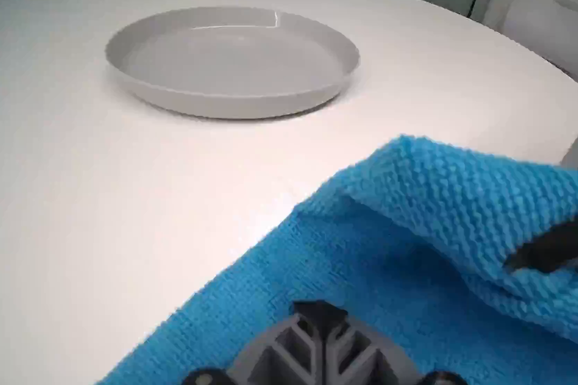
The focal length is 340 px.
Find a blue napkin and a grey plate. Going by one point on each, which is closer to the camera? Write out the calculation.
Blue napkin: at (536, 363), depth ≈ 11.7 cm
Grey plate: at (217, 62), depth ≈ 25.2 cm
Comparison: 11.7 < 25.2
Closer: blue napkin
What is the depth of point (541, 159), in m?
0.229
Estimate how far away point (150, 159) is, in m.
0.167
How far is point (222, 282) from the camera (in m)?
0.124
